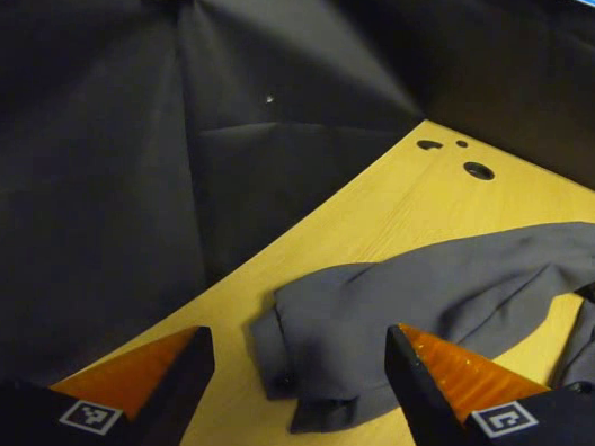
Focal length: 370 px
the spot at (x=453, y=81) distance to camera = 53.5 cm.
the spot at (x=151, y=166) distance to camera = 56.1 cm.
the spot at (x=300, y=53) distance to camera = 54.7 cm.
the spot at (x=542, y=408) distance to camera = 7.0 cm.
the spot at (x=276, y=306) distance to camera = 28.1 cm.
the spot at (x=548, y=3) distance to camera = 33.0 cm.
